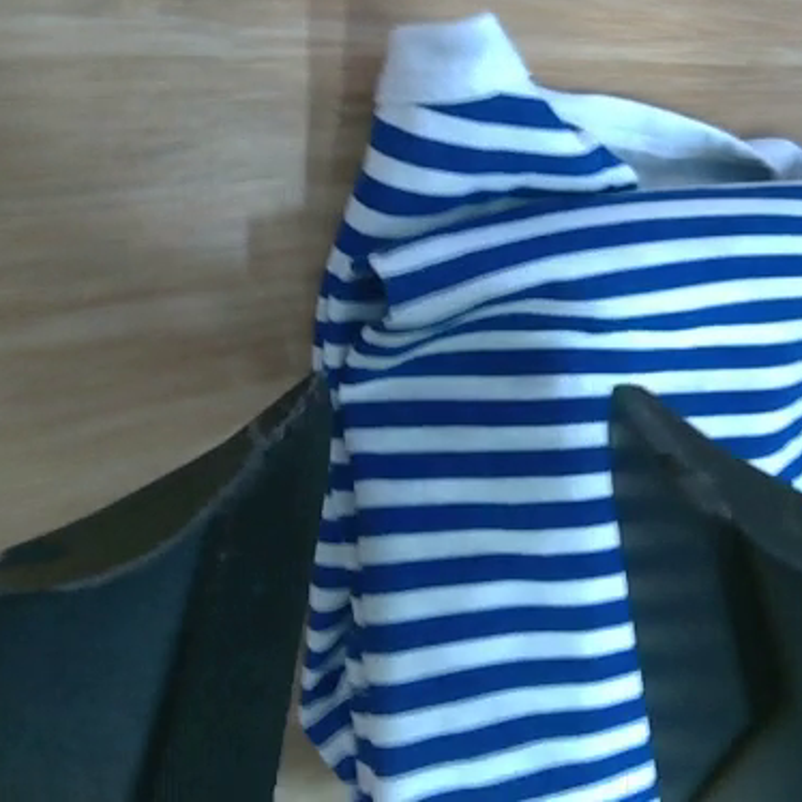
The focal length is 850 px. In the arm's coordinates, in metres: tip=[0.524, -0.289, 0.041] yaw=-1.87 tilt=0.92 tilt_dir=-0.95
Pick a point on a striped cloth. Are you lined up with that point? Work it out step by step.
Striped cloth: pixel (537, 256)
Going straight down, the gripper lands at: (451, 386)
Error right in the picture ≈ 0.017 m
Error up in the picture ≈ 0.022 m
Picture right, in the arm's axes = (cos(yaw), sin(yaw)) = (cos(-1.87), sin(-1.87)) = (-0.295, -0.956)
Picture up, in the arm's axes = (-sin(yaw), cos(yaw)) = (0.956, -0.295)
Move = error right × picture right + error up × picture up = 0.017 × (-0.295, -0.956) + 0.022 × (0.956, -0.295) = (0.016, -0.023) m
Target = tip + move = (0.524, -0.289) + (0.016, -0.023) = (0.540, -0.312) m
Distance to move = √(0.016² + (-0.023)²) = 0.028 m
Lined up (within 0.02 m)? 0.028 ≥ 0.02, so no
